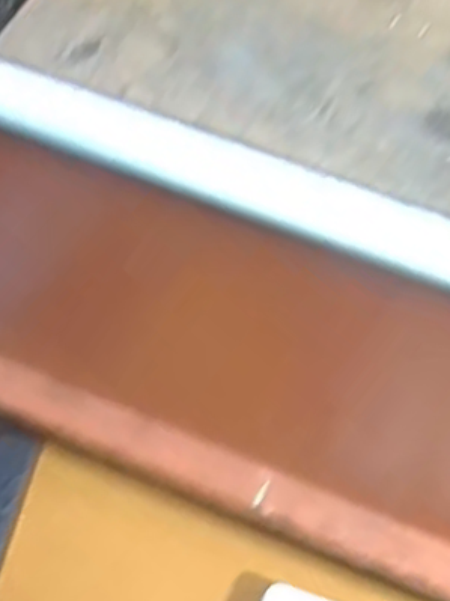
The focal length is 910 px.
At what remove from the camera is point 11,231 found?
738 millimetres

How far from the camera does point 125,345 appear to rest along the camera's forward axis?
0.755m

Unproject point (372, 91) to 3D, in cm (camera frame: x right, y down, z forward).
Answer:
(5.4, -7.6, 32.4)

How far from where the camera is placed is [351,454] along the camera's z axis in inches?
25.94

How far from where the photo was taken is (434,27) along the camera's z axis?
13.48 inches

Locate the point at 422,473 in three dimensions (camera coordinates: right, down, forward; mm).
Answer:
(137, 120, 630)

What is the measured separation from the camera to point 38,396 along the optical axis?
54.5 centimetres

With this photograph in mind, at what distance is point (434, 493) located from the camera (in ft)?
2.044

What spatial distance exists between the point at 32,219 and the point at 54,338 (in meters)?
0.103

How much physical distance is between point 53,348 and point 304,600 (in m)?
0.317

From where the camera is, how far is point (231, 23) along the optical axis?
33.9cm

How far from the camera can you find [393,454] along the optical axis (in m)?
0.642

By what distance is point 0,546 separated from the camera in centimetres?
59.7

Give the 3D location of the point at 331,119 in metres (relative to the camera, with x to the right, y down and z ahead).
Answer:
(0.038, -0.064, 0.318)

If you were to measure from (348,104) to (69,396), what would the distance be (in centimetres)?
29.3
